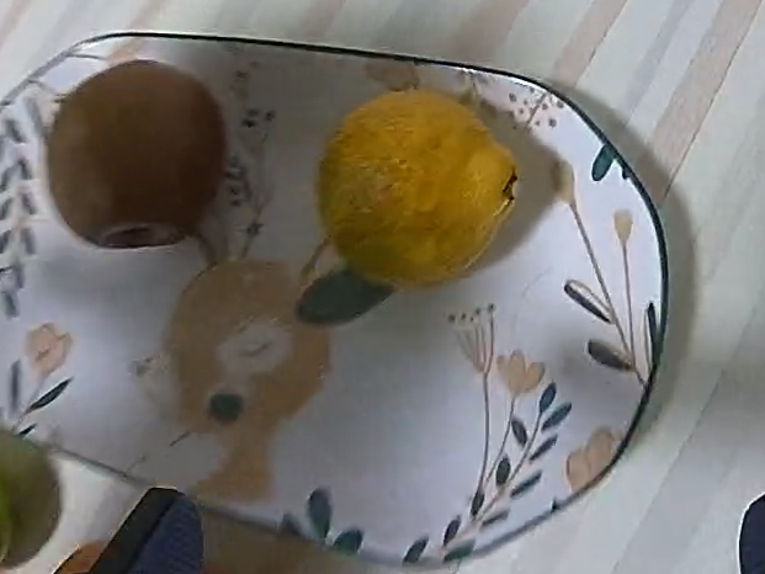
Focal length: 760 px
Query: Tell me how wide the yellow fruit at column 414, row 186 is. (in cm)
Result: About 5cm
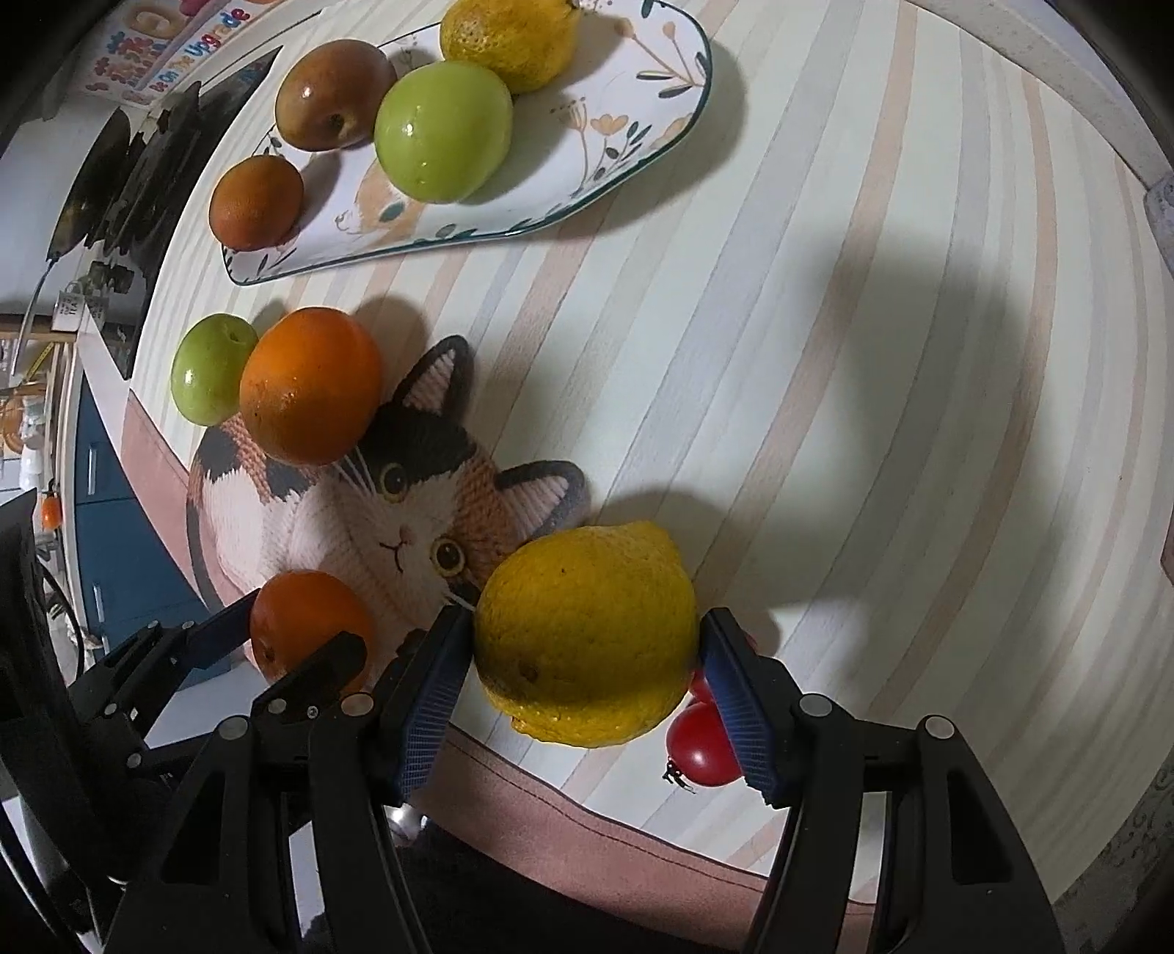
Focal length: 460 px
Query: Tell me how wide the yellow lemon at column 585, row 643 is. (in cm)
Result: About 5cm
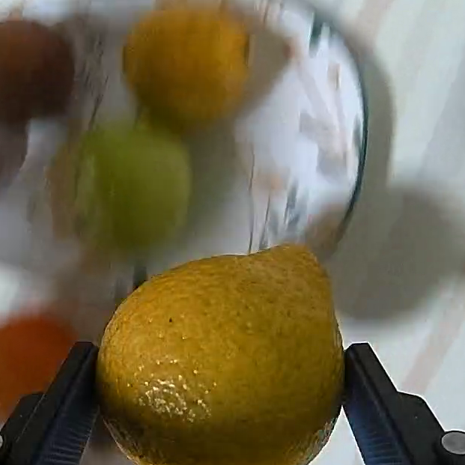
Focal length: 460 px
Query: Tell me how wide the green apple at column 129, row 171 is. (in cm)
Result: About 5cm
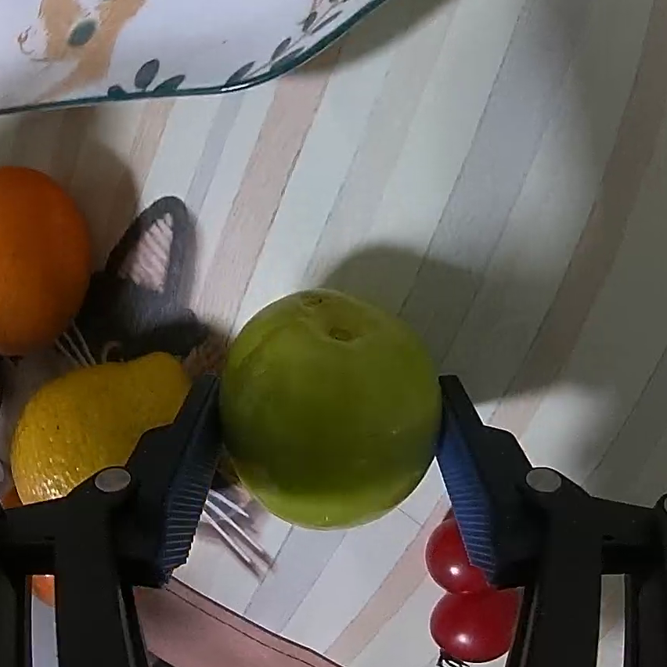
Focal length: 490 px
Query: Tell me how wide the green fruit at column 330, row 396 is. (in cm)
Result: About 4cm
